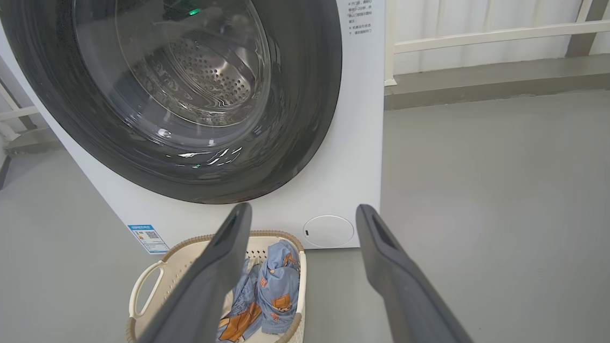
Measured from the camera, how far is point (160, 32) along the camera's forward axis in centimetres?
37.3

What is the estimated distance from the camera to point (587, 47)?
111.6 centimetres

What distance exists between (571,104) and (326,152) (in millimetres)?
1091

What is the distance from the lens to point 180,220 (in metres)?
0.57

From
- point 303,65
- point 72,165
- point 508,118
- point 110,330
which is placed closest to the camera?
point 303,65

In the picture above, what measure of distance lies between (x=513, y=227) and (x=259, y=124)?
0.58 m

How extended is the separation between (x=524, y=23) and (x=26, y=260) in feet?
6.32

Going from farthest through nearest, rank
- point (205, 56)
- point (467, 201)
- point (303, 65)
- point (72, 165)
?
point (72, 165) > point (467, 201) > point (205, 56) > point (303, 65)

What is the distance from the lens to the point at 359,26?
326 millimetres

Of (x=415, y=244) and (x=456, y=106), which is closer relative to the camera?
(x=415, y=244)

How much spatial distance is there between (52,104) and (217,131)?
0.841 feet

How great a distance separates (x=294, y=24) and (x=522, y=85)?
3.790ft

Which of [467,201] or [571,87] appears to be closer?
[467,201]

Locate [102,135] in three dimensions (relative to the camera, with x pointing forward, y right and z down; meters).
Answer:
(0.425, -0.337, -0.060)

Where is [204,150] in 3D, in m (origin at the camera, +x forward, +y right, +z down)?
(0.454, -0.174, -0.037)

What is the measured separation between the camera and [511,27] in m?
1.05

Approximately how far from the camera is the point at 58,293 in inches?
24.25

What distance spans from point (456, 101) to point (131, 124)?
116.6cm

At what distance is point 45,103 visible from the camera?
0.39 metres

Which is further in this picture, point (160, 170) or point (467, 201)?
point (467, 201)

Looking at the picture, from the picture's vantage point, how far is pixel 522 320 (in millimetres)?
435

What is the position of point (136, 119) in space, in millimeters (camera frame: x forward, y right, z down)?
(436, -285, -88)

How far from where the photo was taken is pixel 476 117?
99.2 centimetres
